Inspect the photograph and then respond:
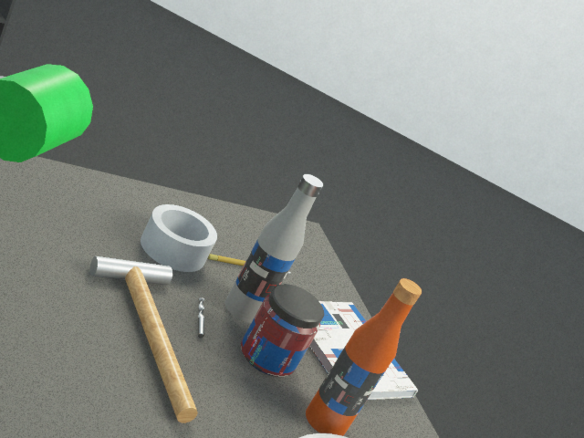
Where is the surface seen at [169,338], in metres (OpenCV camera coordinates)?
(-0.160, 0.157, 1.170)

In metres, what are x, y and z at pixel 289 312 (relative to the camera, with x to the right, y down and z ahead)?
(-0.003, 0.121, 1.155)

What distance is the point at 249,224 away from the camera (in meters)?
1.53

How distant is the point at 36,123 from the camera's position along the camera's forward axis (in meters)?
0.77

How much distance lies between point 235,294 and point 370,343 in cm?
26.0

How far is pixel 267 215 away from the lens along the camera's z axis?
5.223 feet

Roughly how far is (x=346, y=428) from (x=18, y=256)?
480 mm

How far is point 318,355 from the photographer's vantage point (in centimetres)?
128.7

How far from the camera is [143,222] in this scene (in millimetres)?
1385

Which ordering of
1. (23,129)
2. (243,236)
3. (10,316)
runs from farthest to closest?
1. (243,236)
2. (10,316)
3. (23,129)

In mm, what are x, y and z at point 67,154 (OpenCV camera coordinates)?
(-683, -196, 2749)

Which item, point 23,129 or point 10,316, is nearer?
point 23,129

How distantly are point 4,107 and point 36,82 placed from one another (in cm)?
3.5

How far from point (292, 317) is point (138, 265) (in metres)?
0.23

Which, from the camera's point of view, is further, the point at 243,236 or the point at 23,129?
the point at 243,236

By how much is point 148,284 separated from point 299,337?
23.6cm

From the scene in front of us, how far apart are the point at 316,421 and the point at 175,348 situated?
8.04 inches

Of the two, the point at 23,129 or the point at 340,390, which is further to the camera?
the point at 340,390

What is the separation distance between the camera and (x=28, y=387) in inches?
38.91

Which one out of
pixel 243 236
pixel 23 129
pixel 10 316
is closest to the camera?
pixel 23 129

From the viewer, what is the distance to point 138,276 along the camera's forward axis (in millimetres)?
1211

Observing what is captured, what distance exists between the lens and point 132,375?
107.9cm

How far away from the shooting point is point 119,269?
3.981ft
